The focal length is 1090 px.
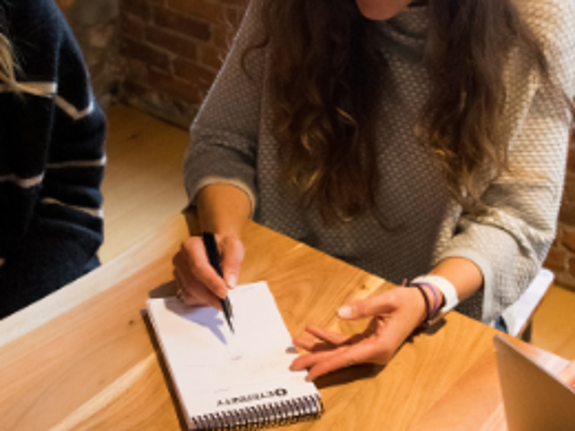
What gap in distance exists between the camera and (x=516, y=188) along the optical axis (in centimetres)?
167

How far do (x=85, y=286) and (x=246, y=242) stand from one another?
9.7 inches

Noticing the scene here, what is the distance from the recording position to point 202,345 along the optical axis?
1.38 m

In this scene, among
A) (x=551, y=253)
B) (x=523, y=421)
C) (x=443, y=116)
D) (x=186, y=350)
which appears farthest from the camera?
(x=551, y=253)

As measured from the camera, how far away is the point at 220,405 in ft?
4.22

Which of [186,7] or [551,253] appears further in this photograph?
[186,7]

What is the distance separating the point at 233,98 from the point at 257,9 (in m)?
0.15

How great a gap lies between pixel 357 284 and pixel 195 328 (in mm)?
240

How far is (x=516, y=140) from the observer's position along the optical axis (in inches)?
65.5

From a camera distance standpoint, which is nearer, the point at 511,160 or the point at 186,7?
the point at 511,160

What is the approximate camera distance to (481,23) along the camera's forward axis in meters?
1.60

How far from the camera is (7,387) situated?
1318 millimetres

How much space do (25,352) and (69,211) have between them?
56cm

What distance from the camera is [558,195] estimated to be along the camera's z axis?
5.56 ft

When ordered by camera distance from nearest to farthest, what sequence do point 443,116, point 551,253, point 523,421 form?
point 523,421, point 443,116, point 551,253

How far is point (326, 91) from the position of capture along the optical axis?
66.6 inches

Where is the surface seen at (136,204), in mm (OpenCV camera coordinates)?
(-438, -33, 3153)

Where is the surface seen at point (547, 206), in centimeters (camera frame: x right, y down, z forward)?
(39, -1, 167)

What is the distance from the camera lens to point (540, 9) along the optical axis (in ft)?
5.40

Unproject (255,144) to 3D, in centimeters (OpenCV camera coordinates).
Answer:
(-5, -12, 179)

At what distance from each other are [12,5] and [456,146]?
748mm

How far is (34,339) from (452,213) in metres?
0.67

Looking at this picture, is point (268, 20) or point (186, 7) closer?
point (268, 20)
